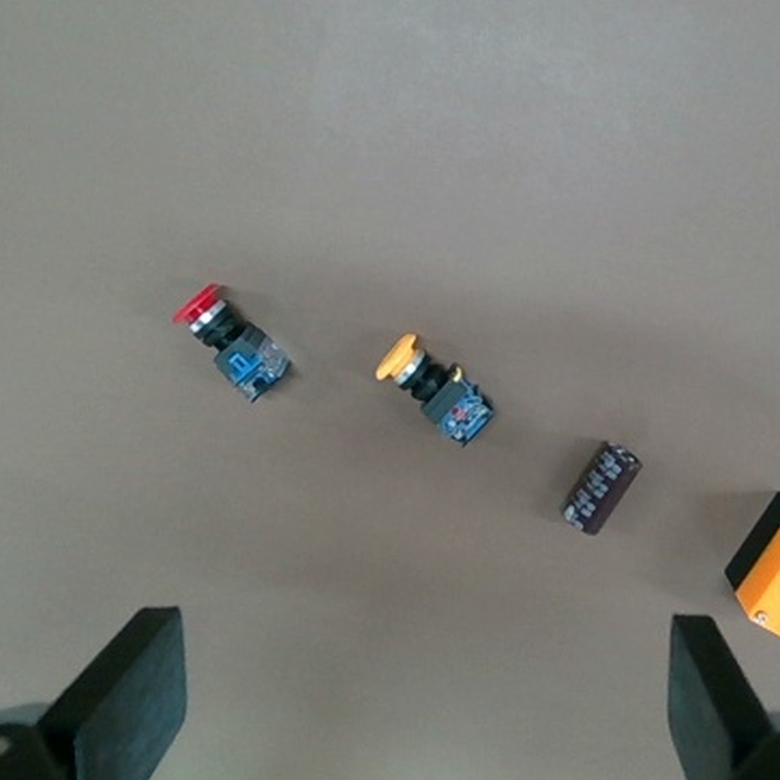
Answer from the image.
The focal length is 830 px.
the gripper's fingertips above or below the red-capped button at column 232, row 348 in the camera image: below
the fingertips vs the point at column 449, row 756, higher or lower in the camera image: higher
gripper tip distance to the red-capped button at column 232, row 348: 420 mm
